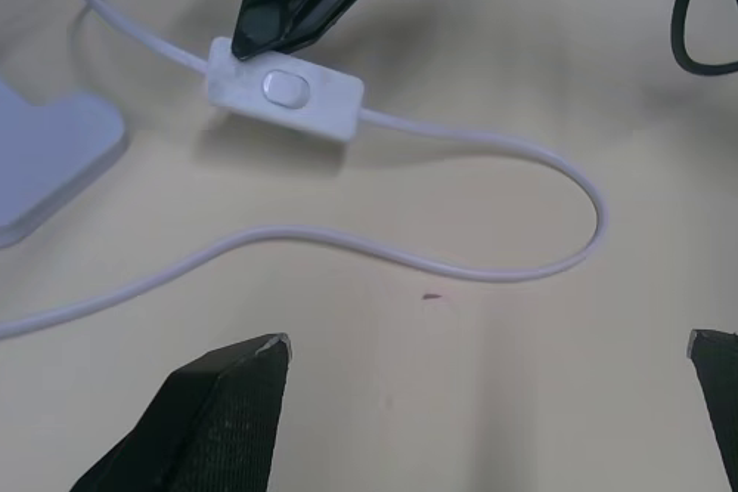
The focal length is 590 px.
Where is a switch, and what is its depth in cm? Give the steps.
Pixel: (285, 86)
Edges: (262, 82), (309, 97)
Size in the image = sqrt((309 - 262)^2 + (97 - 82)^2) = 49 px
Real size ≈ 1.8 cm
Depth = focal length * real size / size in the image = 590 * 1.8 / 49 = 21.7 cm
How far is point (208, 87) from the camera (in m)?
0.216
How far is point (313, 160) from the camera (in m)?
0.241
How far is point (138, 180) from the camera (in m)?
0.219
